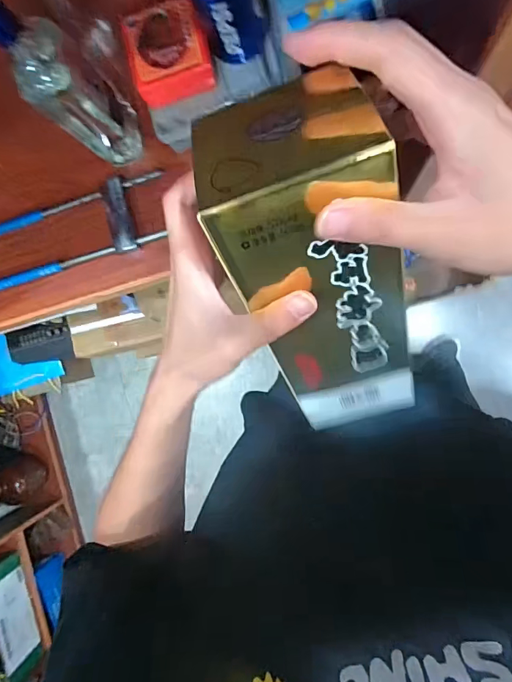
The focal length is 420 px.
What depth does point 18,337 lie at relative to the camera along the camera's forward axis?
1158 millimetres

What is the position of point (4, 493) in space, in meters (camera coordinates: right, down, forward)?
(-0.903, 0.549, 1.501)

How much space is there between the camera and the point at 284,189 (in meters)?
0.19

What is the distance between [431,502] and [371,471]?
0.05 metres

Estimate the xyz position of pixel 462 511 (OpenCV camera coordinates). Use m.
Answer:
(0.169, 0.140, 0.339)

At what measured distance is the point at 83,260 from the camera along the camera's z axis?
565mm

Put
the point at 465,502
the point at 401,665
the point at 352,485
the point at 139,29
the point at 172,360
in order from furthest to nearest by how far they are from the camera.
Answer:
the point at 139,29 → the point at 352,485 → the point at 465,502 → the point at 172,360 → the point at 401,665

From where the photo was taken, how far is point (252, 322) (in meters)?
0.24

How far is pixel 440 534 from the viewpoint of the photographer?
0.34 metres

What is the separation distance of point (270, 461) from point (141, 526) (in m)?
0.13

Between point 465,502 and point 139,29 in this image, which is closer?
point 465,502

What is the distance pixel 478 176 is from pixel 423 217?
2.7 cm

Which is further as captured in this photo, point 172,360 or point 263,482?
point 263,482

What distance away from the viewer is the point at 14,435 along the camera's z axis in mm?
1678

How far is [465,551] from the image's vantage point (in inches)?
13.00

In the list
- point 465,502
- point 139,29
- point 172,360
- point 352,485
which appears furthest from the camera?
point 139,29

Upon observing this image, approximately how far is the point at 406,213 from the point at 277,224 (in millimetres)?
58

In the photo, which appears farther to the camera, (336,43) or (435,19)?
(435,19)

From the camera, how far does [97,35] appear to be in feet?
1.71

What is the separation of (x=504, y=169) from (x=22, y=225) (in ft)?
1.98

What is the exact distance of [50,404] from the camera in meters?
1.75

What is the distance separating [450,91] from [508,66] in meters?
0.11

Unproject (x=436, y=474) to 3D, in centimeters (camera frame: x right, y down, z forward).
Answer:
(15.5, 11.5, 35.6)
